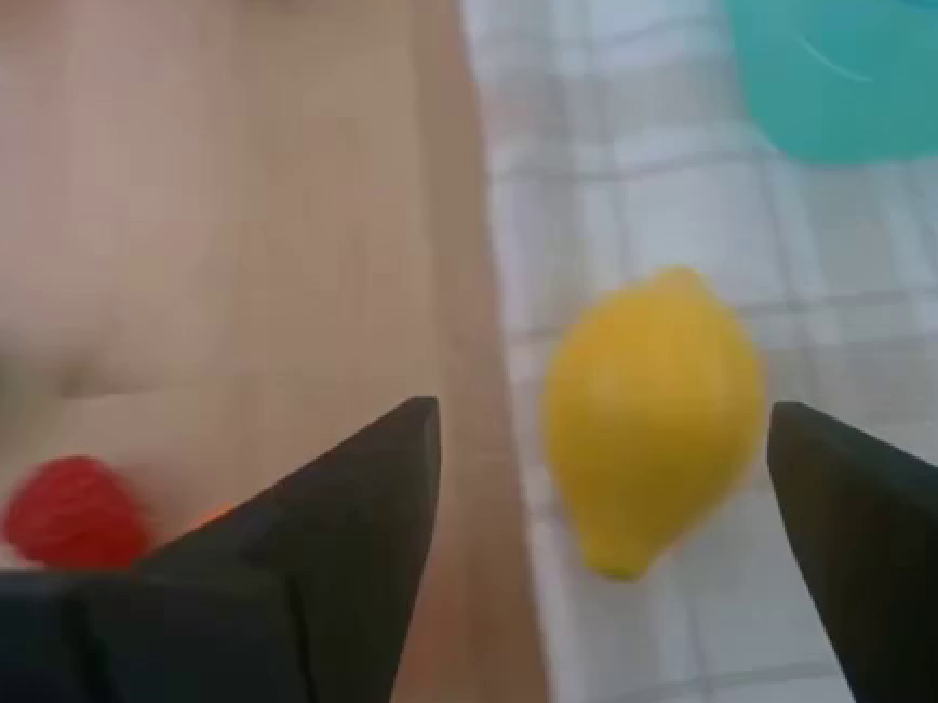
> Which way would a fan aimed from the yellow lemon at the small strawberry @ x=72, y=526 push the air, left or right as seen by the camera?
Left.
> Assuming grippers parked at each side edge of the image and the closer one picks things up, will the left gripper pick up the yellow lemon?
No.
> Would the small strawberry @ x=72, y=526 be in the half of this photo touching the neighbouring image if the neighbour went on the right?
No.
